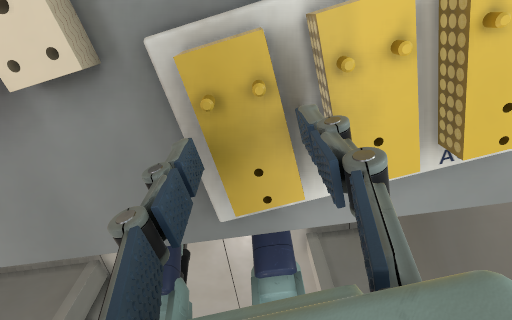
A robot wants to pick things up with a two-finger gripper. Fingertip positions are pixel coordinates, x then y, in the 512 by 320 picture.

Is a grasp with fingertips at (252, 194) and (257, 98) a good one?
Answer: No

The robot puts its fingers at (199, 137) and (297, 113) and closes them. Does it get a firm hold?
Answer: Yes

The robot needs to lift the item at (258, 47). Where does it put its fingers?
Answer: [[197, 139], [298, 111]]

